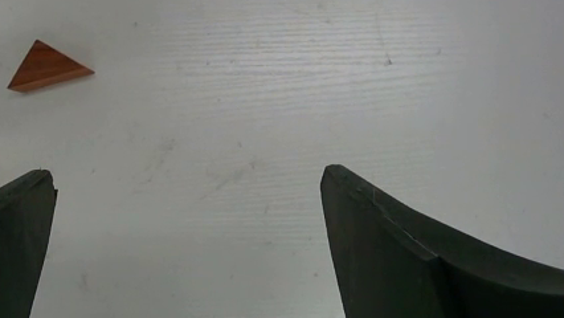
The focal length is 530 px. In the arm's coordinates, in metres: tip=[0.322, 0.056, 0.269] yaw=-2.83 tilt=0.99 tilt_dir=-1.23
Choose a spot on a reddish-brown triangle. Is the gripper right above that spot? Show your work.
Reddish-brown triangle: at (45, 66)
Spot straight below the gripper: (215, 175)
Gap right in the image ≈ -0.119 m
Gap up in the image ≈ 0.078 m
Image right, in the arm's axes = (cos(yaw), sin(yaw)) = (cos(-2.83), sin(-2.83)) = (-0.952, -0.307)
Image up, in the arm's axes = (-sin(yaw), cos(yaw)) = (0.307, -0.952)
Move = gap right × image right + gap up × image up = -0.119 × (-0.952, -0.307) + 0.078 × (0.307, -0.952) = (0.137, -0.038) m
New position = tip + move = (0.322, 0.056) + (0.137, -0.038) = (0.459, 0.018) m
Distance to move = √(0.137² + (-0.038)²) = 0.142 m
Lined up (within 0.02 m)? 0.142 ≥ 0.02, so no
